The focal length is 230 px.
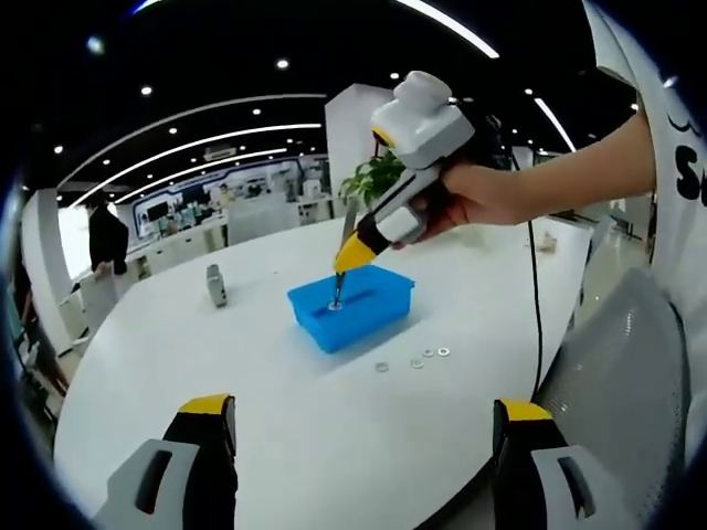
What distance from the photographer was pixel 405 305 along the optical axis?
0.363 meters

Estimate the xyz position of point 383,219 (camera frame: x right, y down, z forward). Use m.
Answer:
(0.014, -0.055, 0.184)

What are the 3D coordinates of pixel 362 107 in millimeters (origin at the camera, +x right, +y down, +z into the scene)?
(-55, -2453, 2519)

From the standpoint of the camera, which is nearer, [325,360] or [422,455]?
[422,455]

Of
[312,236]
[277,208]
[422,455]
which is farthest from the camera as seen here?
[277,208]

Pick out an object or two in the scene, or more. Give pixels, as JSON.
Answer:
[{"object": "tweezers", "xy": [338, 286]}]

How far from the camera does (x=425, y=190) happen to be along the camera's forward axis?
0.569 feet

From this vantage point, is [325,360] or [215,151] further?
[215,151]

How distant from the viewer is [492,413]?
0.627ft

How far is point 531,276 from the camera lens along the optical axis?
45.9cm

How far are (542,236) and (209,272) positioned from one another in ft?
3.224

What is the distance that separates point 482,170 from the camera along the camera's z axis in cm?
15.8

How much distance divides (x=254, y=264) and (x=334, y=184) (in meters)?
3.326

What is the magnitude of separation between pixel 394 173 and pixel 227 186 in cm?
526.2

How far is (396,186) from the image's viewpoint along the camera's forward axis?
0.222 m

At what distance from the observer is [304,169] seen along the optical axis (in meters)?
5.005

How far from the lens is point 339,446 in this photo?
0.180 metres

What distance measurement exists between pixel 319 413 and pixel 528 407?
0.661ft
